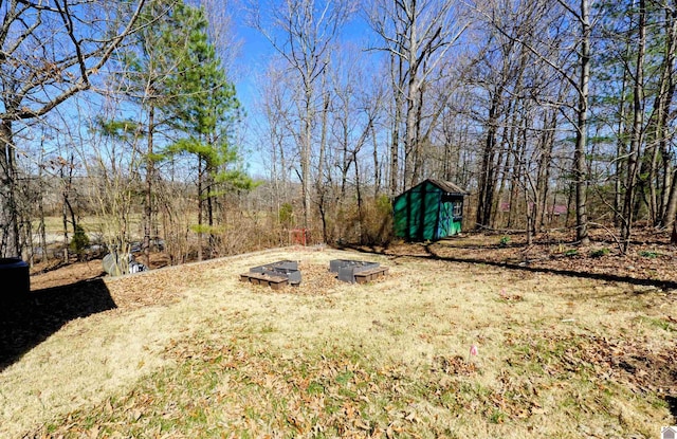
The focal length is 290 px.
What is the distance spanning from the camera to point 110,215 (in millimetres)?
7324

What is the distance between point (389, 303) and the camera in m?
5.29

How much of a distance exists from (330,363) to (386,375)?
662mm

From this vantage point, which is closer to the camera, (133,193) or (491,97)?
(133,193)

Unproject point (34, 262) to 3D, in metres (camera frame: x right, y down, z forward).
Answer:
(-13.96, 1.99, 13.35)

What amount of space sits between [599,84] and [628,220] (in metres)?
7.86

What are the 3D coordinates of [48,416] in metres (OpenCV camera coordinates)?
(-2.60, 1.76, 2.60)

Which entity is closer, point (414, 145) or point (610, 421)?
point (610, 421)

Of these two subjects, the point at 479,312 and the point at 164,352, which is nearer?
the point at 164,352

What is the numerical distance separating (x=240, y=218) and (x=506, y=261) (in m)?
9.16

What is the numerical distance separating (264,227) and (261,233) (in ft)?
1.07

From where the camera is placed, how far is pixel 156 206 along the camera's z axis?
998cm

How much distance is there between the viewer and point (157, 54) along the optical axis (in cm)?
853

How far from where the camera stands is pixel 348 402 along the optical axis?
2787 mm

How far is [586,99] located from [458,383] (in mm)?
7790

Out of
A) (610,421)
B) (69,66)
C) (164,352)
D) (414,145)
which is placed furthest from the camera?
(414,145)

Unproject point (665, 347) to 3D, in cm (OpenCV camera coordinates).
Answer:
(376, 147, 334)

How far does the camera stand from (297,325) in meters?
4.42

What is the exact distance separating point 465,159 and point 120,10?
22.0 m

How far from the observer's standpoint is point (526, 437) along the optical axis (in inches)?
91.4

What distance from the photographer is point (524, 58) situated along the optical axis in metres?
9.35

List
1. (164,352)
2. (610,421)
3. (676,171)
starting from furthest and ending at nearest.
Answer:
(676,171) > (164,352) > (610,421)

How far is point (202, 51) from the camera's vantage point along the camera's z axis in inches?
395
